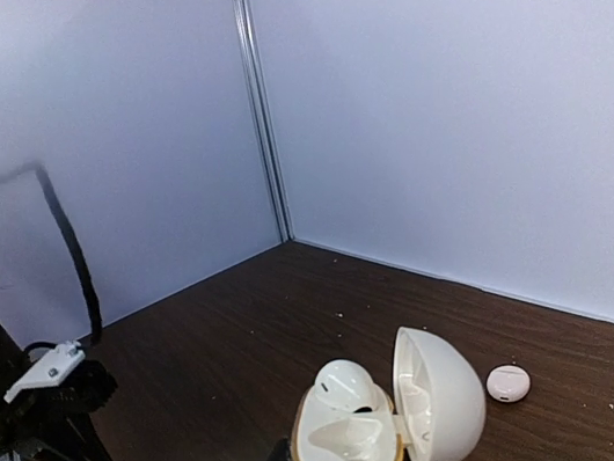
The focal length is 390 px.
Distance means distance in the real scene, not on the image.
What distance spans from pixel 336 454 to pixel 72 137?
0.80m

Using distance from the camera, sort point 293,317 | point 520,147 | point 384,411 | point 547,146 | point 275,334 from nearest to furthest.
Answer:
point 384,411 < point 547,146 < point 520,147 < point 275,334 < point 293,317

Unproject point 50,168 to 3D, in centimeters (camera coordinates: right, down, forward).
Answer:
(-50.4, -12.4, 65.4)

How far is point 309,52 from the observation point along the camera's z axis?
2.444ft

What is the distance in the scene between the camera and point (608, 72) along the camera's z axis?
0.36 meters

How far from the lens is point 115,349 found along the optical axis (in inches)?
24.30

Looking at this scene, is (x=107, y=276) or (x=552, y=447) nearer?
(x=552, y=447)

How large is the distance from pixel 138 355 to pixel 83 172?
1.241 feet

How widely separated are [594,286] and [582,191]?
5.55 inches

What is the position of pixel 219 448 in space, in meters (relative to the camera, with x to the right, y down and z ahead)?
(-0.101, 0.239, 0.382)

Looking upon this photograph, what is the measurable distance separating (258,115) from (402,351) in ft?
2.95

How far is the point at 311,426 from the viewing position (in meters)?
0.07

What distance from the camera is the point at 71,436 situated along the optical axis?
0.810 feet

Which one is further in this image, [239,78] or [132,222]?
[239,78]

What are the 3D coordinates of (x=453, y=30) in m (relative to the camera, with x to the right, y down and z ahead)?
(0.211, -0.298, 0.503)

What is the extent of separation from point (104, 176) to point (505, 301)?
0.77 m

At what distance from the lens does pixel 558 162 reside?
0.45m

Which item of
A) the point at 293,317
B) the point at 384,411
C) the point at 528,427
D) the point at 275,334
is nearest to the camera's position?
the point at 384,411

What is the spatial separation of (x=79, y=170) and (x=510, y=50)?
2.560 feet

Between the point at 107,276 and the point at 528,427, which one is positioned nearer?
the point at 528,427

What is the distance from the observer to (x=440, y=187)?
62.1 cm

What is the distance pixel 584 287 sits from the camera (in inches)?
18.35

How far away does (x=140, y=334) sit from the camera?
0.66 meters
